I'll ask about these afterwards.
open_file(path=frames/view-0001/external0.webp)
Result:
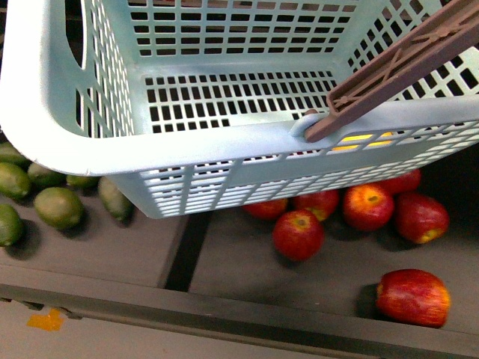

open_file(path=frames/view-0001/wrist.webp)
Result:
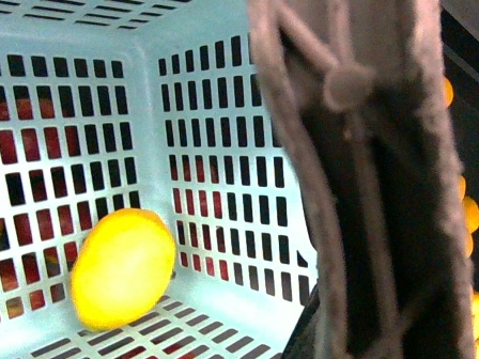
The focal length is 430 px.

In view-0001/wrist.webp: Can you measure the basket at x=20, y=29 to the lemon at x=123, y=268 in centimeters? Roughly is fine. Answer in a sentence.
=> As the crow flies, the basket at x=20, y=29 to the lemon at x=123, y=268 is 16 cm.
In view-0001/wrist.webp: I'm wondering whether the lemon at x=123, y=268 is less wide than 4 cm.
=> no
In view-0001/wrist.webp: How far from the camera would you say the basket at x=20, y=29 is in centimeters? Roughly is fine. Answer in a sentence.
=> From where the picture was taken, the basket at x=20, y=29 is about 26 cm away.
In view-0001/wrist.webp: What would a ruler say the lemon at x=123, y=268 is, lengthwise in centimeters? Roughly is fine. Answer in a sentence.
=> Measured end to end, the lemon at x=123, y=268 is approximately 9 cm.
